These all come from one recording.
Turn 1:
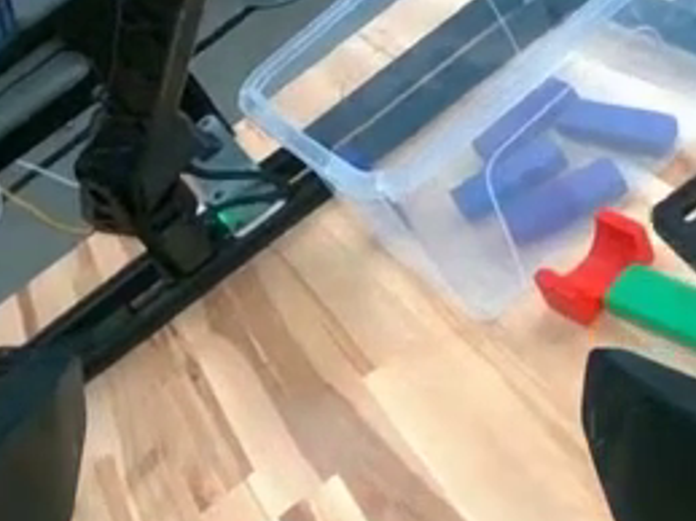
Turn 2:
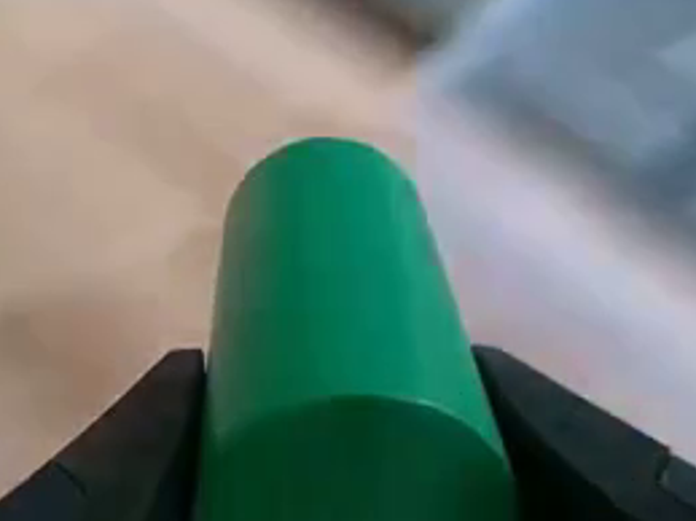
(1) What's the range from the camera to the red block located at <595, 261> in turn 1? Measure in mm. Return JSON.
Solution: {"estimate_mm": 526}
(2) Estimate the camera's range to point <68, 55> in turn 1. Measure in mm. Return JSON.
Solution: {"estimate_mm": 994}
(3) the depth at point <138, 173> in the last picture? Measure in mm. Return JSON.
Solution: {"estimate_mm": 429}
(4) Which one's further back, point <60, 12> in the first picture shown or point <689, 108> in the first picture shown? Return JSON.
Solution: {"estimate": "point <60, 12> in the first picture shown"}
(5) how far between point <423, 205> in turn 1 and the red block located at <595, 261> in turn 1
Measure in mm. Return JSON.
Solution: {"estimate_mm": 131}
